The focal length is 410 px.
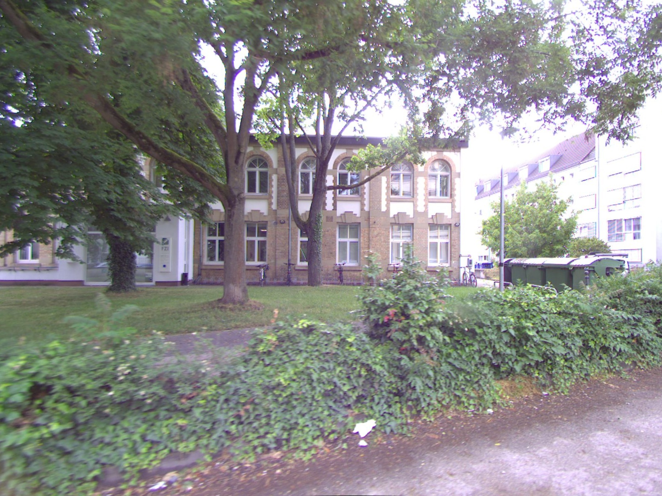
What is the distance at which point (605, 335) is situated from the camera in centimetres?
505

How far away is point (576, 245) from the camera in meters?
39.5

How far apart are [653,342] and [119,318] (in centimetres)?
867

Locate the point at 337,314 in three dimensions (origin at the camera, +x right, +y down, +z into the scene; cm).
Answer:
(15, 130, 823)

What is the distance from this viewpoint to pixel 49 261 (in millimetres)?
22187

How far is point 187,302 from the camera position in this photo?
9143mm

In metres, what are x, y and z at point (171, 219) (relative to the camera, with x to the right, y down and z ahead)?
(-7.62, -1.33, 20.16)

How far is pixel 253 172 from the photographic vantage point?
22447 mm

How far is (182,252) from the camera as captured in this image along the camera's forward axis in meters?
21.5

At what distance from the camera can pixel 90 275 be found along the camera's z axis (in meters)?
22.1

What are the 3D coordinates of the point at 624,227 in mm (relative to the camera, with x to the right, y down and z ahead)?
(29912, -1970, 39596)

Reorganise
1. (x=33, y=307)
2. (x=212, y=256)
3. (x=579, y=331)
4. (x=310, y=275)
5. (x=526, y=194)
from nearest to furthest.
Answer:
(x=579, y=331) → (x=33, y=307) → (x=310, y=275) → (x=212, y=256) → (x=526, y=194)

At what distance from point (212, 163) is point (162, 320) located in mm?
10635

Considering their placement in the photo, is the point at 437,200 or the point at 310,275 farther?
the point at 437,200

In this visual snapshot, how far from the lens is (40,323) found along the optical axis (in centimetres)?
725

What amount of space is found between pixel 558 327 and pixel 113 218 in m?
11.8

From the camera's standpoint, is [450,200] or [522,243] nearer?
[450,200]

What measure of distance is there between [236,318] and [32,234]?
227 inches

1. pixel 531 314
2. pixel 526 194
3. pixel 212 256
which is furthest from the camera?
pixel 526 194

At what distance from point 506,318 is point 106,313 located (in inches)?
295

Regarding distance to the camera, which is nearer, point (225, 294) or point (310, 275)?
point (225, 294)

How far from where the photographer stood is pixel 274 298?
11.2 m

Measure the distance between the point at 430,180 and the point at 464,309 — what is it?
24.1m
